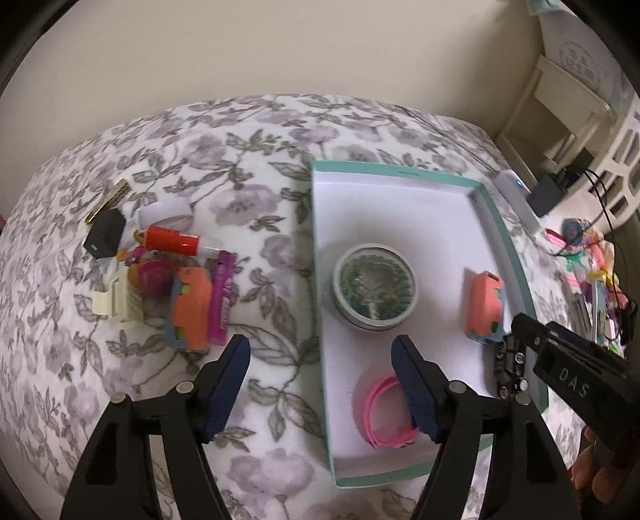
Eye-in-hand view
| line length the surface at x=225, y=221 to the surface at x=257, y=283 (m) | 0.081 |
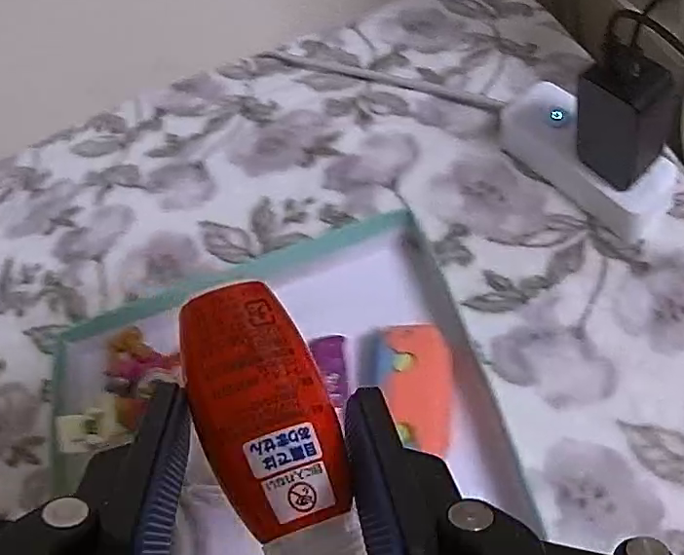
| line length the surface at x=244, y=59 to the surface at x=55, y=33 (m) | 0.177 |
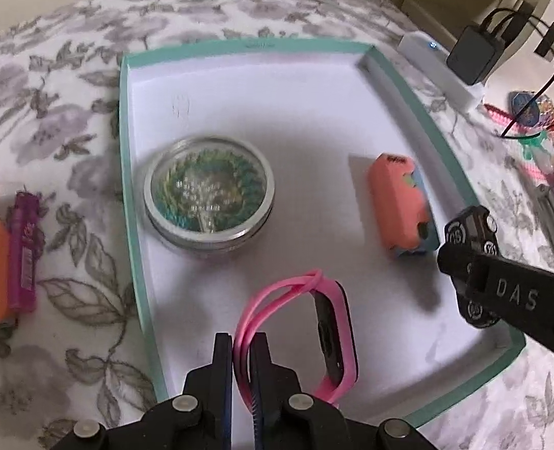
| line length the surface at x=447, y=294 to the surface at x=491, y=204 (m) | 0.121 |
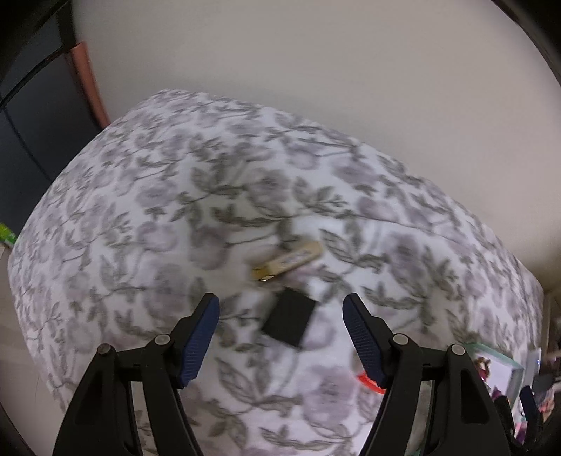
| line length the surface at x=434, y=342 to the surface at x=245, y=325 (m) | 0.240 |
